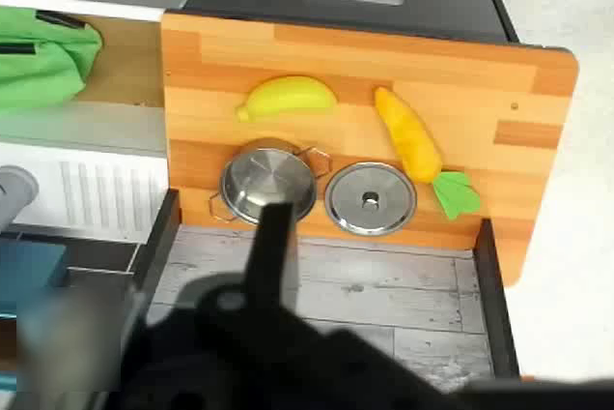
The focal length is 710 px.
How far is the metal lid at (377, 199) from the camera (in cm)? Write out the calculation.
Physical size: about 9.6 cm
Opposite edges: (325, 199), (416, 199)
Size in the image = 416 - 325 = 91 px
Depth = focal length * physical size / size in the image = 710 * 9.6 / 91 = 74.9 cm
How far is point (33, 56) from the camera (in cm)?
76.8
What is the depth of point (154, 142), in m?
0.766
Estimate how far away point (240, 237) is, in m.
0.783
